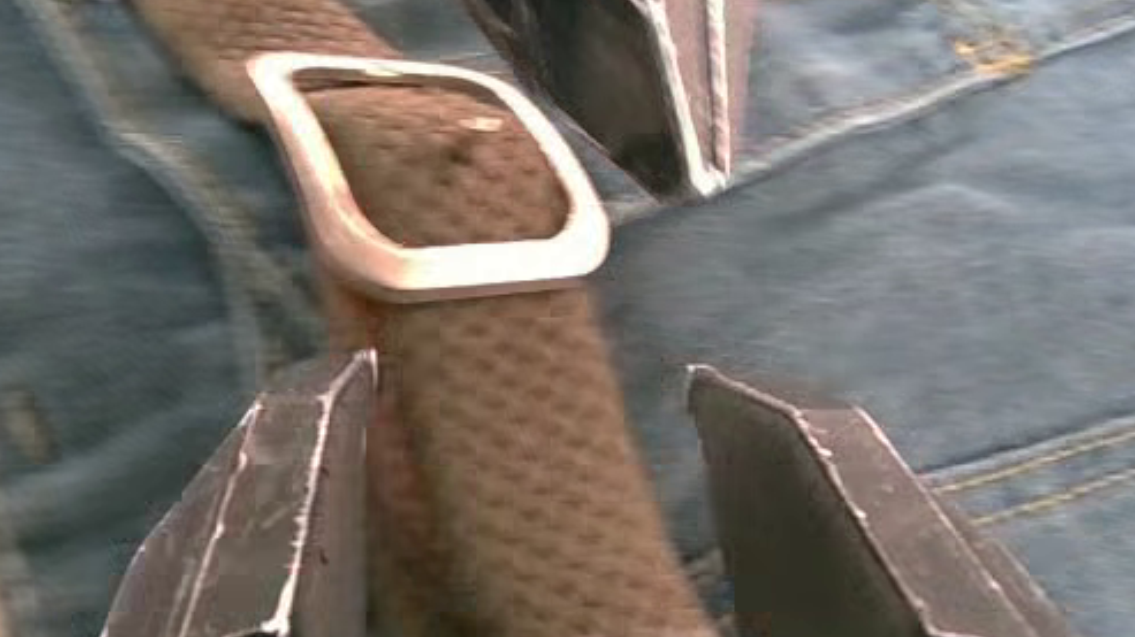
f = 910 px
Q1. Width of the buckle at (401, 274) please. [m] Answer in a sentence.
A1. The real width of the buckle at (401, 274) is roughly 0.040m.

